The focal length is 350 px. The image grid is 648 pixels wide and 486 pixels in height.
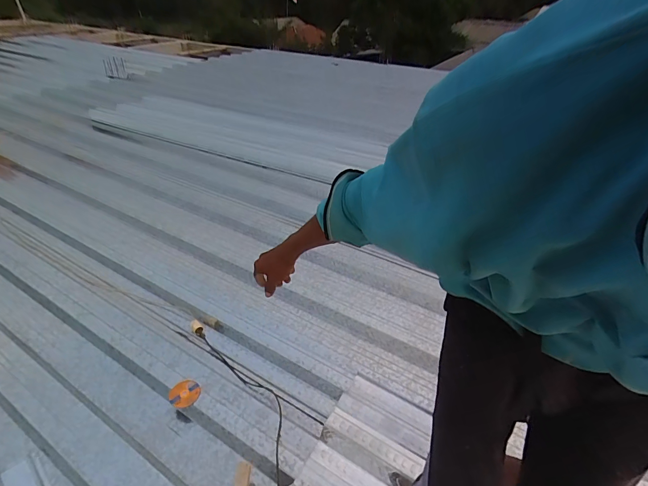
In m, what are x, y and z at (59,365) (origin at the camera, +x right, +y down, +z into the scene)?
(-1.076, 0.499, 1.418)

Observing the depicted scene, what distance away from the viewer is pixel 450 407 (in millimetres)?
590

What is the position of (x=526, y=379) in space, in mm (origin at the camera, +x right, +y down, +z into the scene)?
(322, 216, 554)

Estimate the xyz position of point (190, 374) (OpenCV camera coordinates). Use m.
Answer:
(-0.509, 0.503, 1.333)

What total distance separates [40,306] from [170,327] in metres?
0.711

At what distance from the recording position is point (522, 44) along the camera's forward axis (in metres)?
0.202

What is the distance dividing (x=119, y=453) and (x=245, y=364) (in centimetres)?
47.9

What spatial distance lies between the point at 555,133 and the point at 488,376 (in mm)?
496

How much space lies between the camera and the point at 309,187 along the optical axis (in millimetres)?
2743

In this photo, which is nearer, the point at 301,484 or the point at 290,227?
the point at 301,484

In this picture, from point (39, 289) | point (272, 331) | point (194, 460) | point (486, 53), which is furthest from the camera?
point (39, 289)

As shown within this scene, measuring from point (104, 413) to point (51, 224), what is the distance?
168.6cm

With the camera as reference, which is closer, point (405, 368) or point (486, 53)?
point (486, 53)

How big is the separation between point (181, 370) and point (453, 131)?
4.620ft

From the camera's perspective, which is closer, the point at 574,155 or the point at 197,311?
the point at 574,155

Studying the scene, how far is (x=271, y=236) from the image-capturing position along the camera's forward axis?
218.2 centimetres

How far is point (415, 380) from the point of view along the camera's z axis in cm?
138.3

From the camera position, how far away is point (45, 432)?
3.760ft

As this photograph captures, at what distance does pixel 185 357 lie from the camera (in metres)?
1.408

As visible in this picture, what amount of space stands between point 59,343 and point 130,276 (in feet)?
1.394

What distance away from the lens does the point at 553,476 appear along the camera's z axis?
1.894 feet

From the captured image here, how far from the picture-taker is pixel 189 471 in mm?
1105

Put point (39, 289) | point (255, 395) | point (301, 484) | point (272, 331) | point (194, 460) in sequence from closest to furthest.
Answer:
1. point (301, 484)
2. point (194, 460)
3. point (255, 395)
4. point (272, 331)
5. point (39, 289)
